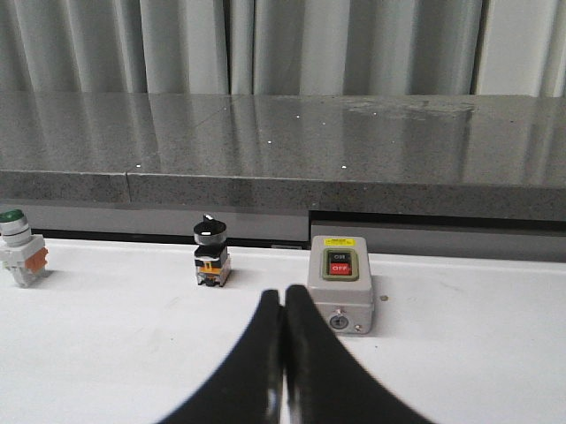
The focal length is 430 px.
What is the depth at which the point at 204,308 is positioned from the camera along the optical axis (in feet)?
1.43

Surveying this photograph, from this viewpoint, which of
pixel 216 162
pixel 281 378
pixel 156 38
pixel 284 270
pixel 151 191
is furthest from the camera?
pixel 156 38

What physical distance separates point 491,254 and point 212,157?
1.206ft

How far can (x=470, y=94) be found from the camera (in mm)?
1030

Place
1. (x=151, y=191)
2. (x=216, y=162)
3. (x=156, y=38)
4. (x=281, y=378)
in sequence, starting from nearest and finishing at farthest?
1. (x=281, y=378)
2. (x=151, y=191)
3. (x=216, y=162)
4. (x=156, y=38)

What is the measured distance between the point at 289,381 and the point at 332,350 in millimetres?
17

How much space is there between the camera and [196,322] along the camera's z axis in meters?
0.42

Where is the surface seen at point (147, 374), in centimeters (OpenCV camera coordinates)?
(-10.8, 14.0, 35.7)

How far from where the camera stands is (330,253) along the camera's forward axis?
1.410 feet

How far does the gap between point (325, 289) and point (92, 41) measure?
1045 mm

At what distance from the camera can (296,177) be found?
0.51 m

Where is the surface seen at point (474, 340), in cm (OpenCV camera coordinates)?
(17.1, 12.2, 38.7)

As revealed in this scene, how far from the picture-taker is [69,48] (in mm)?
1165

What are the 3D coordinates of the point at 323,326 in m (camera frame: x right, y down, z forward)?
(0.009, 0.026, 0.090)

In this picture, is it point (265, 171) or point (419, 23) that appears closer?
point (265, 171)

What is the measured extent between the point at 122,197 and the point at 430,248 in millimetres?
380

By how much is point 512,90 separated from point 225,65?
0.69m

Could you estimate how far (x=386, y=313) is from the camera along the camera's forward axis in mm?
425

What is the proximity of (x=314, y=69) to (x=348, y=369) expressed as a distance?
109.9 cm

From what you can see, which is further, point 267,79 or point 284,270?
point 267,79

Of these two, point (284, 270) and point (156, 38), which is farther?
point (156, 38)

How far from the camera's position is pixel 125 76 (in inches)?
45.41

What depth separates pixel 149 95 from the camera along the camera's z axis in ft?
3.47
